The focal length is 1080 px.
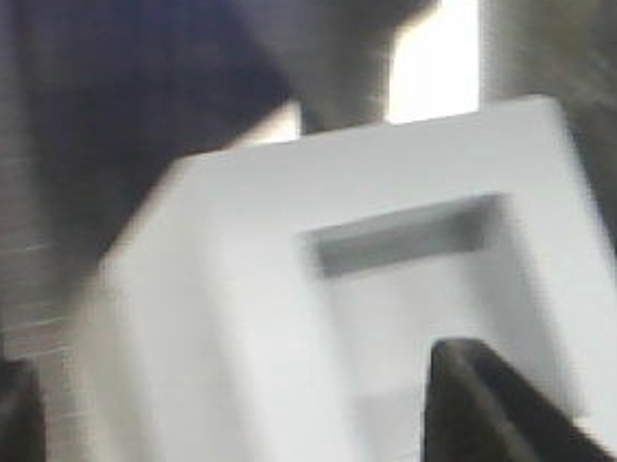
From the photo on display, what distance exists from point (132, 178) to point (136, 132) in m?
0.014

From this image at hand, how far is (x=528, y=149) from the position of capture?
243 mm

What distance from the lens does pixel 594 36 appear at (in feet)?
1.198

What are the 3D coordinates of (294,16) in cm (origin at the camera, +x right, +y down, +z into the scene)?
(-0.4, -6.5, 32.4)

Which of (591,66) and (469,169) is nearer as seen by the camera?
(469,169)

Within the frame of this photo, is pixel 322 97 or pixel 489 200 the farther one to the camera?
pixel 322 97

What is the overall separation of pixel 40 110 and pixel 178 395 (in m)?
0.092

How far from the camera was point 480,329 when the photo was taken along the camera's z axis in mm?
242

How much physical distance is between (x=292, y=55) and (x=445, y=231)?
0.318 feet

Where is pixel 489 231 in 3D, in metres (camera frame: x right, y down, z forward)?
(0.040, 0.000, 0.243)

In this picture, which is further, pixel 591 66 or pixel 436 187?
pixel 591 66

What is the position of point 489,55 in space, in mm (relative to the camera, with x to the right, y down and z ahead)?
(57, -56, 346)

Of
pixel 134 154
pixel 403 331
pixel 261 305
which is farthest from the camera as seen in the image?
pixel 134 154

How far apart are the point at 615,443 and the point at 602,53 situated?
0.175m

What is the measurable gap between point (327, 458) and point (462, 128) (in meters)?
0.079

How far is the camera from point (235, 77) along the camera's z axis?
1.019 feet

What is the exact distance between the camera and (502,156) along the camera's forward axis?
0.240m

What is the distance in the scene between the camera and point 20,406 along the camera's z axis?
0.109m

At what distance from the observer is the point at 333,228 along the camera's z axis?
224 millimetres

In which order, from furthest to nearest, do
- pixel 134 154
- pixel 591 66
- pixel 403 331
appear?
1. pixel 591 66
2. pixel 134 154
3. pixel 403 331

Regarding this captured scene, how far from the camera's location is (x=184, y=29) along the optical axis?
1.016 ft

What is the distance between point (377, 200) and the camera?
228mm

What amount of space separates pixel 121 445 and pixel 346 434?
8.0 cm
